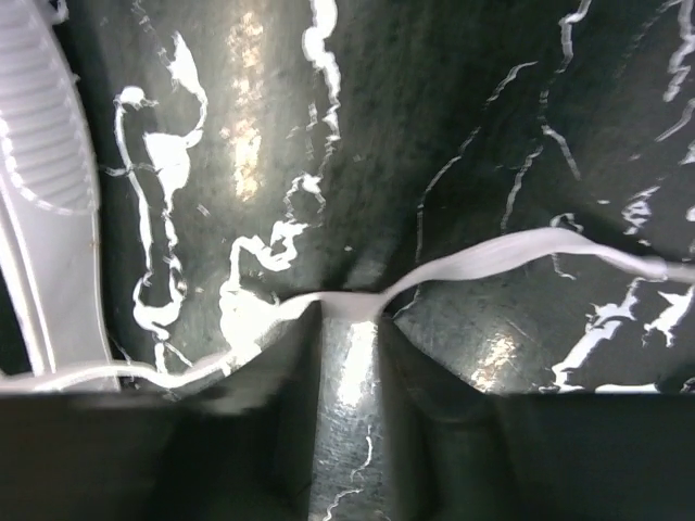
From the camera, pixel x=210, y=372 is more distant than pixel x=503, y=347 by 46 mm.
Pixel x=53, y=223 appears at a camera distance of 125 mm.
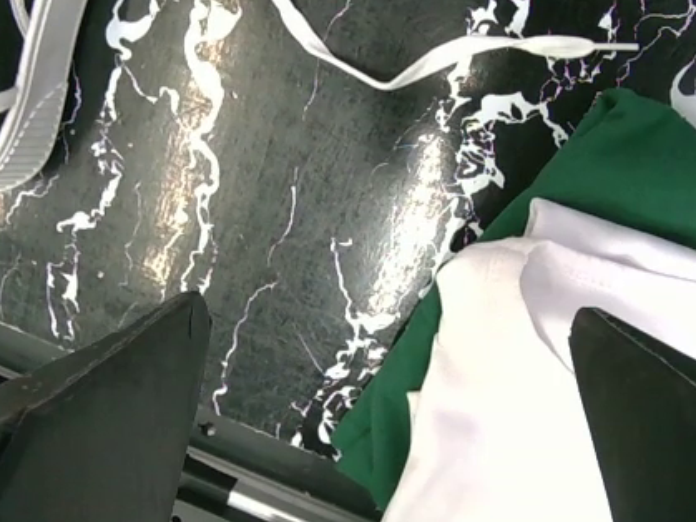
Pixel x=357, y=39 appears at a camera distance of 290 mm.
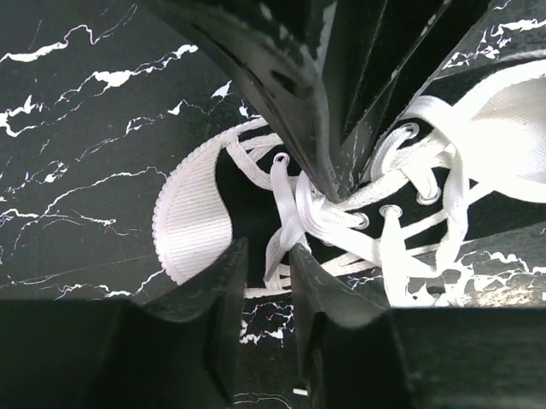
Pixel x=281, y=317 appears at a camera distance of 207 mm.
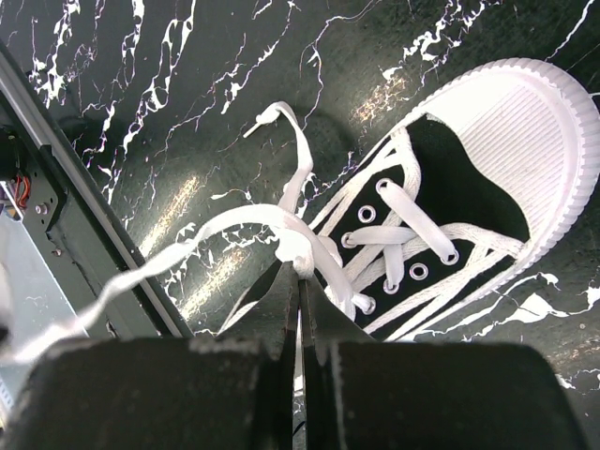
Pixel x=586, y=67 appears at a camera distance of 168 mm.
